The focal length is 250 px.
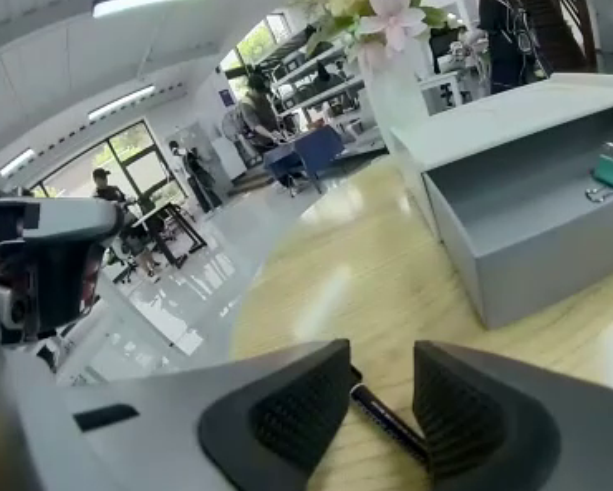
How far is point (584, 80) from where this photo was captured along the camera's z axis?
12.2 centimetres

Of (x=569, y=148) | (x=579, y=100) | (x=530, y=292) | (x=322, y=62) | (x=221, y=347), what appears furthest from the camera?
(x=322, y=62)

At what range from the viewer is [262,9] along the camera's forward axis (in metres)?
3.020

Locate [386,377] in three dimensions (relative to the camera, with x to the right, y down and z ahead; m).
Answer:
(0.041, 0.076, 0.129)

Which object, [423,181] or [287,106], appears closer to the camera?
[423,181]

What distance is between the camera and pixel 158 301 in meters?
2.760

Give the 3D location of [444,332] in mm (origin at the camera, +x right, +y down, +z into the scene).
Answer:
(77, 53, 127)

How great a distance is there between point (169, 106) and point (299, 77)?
3.452 meters

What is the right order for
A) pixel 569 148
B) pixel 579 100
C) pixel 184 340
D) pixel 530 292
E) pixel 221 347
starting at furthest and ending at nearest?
pixel 184 340, pixel 221 347, pixel 569 148, pixel 579 100, pixel 530 292

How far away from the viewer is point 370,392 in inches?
4.76

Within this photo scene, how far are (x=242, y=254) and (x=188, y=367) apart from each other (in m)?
1.206

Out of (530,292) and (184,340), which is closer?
(530,292)

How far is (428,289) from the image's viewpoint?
6.24 inches

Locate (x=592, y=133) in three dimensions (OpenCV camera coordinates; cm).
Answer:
(26.8, -10.7, 12.3)

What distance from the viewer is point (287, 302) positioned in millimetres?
239

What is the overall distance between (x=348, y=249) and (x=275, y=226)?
2.486m

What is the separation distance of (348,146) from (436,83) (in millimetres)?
1374

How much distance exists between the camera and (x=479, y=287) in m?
0.093

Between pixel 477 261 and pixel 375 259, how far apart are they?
0.443 feet

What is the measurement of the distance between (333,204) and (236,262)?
87.97 inches

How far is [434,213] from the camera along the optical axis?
0.543ft

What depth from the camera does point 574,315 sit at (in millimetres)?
80

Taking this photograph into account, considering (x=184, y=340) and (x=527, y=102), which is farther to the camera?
(x=184, y=340)
